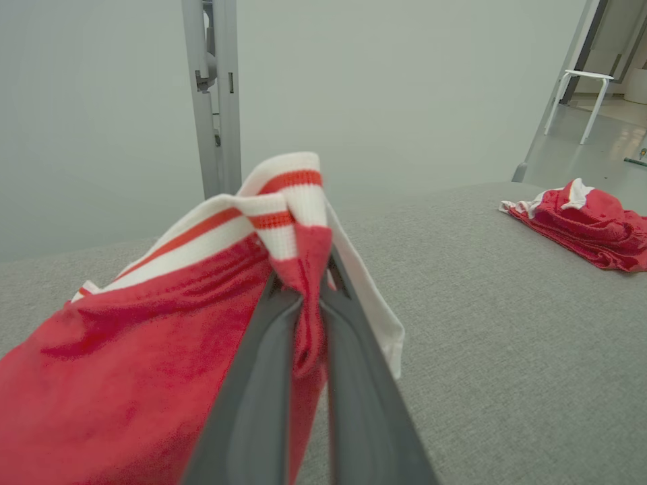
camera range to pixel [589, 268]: 14.8 in.
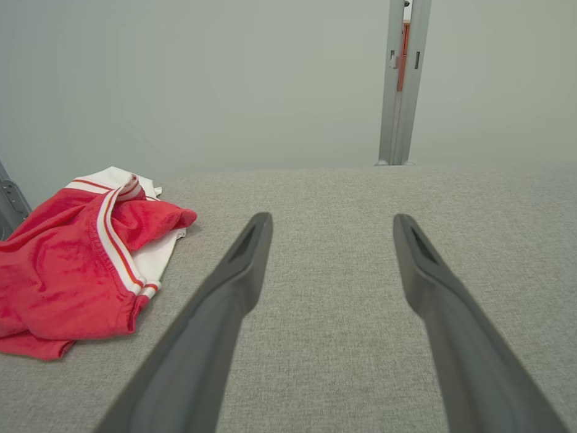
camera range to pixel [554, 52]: 22.6 in.
